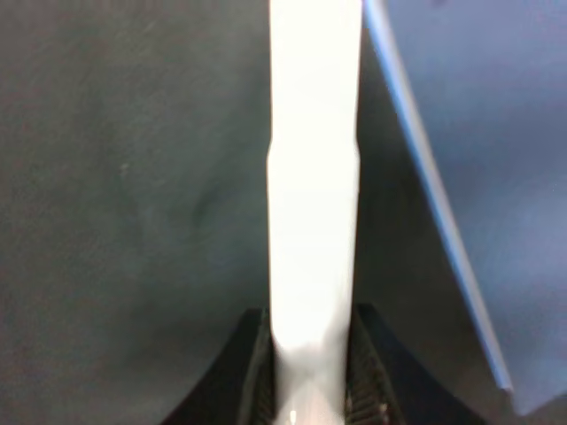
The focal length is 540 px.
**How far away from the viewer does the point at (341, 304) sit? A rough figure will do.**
Estimated at 4in.

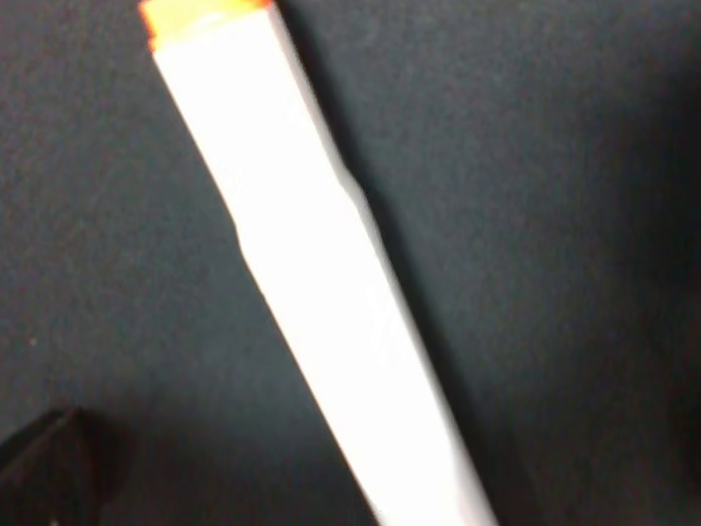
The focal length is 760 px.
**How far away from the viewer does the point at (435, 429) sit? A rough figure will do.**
Estimated at 4in.

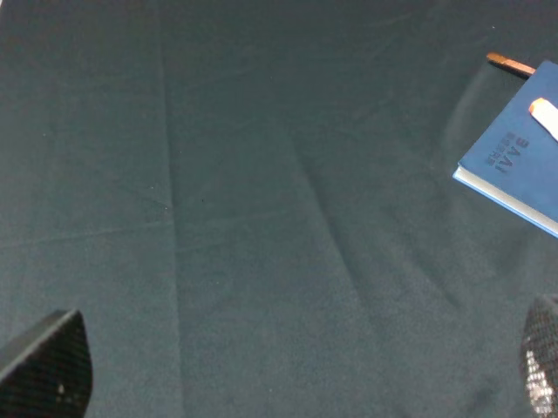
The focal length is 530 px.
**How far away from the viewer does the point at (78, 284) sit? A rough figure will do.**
Estimated at 16in.

